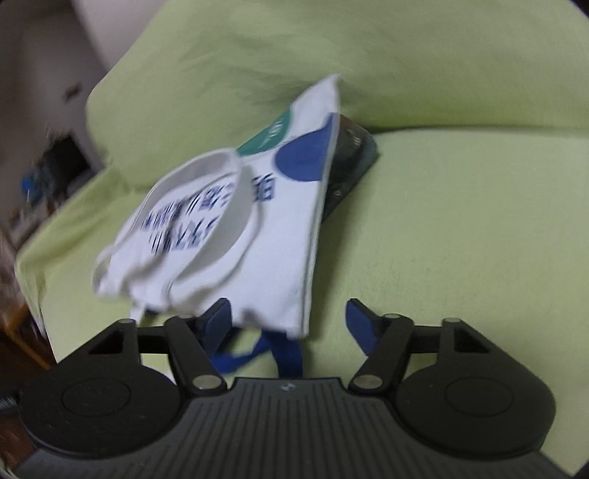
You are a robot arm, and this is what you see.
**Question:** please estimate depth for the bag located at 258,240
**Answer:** Depth: 215 mm.

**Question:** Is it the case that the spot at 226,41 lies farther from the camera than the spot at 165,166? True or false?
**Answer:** False

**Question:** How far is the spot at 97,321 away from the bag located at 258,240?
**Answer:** That's roughly 348 mm.

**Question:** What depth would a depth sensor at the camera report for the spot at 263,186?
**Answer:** Depth: 235 mm.

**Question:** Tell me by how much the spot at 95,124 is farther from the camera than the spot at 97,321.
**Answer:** 471 mm farther.

